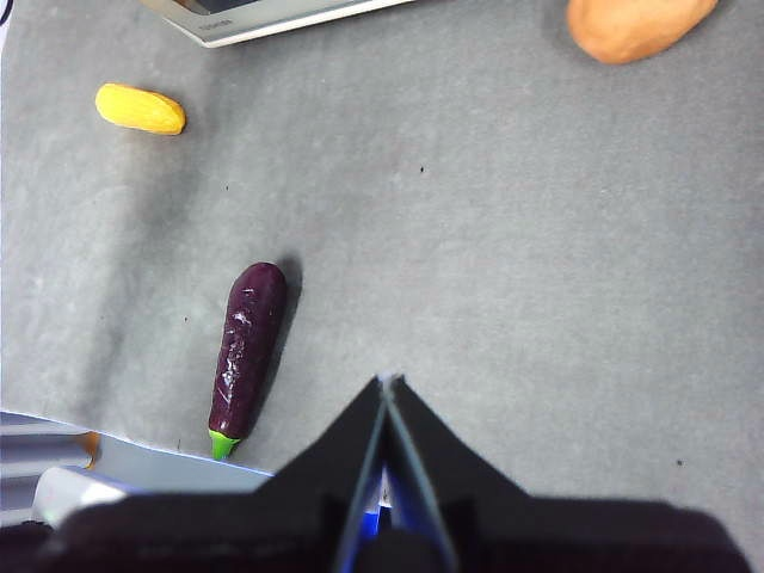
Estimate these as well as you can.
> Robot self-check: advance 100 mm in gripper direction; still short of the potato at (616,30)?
yes
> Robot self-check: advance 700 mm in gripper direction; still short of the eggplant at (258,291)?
no
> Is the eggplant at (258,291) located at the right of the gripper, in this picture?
no
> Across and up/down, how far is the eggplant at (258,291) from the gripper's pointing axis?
The gripper should go 0.108 m to the left and 0.093 m down.
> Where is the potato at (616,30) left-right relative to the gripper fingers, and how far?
Approximately 0.139 m to the right.
